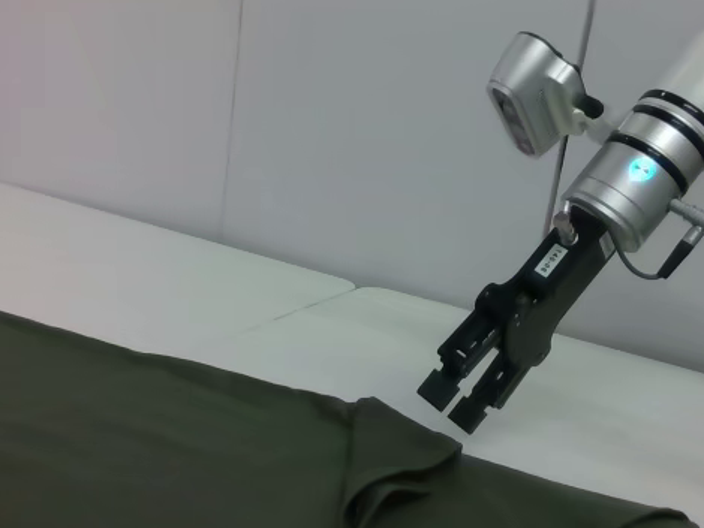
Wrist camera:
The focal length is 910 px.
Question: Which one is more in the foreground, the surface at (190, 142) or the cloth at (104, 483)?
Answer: cloth at (104, 483)

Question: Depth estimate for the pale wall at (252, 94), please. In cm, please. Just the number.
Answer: 97.5

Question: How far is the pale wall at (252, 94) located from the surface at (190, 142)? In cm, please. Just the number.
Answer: 9.7

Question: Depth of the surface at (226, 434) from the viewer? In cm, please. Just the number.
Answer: 56.1

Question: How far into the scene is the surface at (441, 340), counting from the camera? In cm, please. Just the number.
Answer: 80.7

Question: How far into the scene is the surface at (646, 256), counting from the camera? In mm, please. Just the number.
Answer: 832

